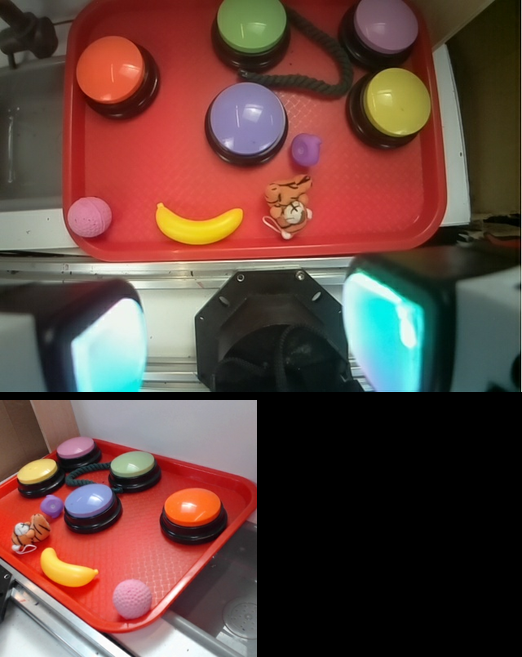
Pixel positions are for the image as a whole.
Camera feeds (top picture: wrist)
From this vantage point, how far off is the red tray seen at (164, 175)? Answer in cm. It's roughly 29.9 cm from the lens.
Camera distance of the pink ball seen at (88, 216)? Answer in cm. The depth is 26.6 cm.
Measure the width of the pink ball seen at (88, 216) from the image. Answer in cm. Looks like 4.3 cm.
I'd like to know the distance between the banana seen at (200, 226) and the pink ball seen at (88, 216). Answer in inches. About 4.5 in.
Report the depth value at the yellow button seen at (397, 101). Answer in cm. It's about 27.5 cm away.
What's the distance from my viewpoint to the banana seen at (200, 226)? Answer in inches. About 10.9 in.
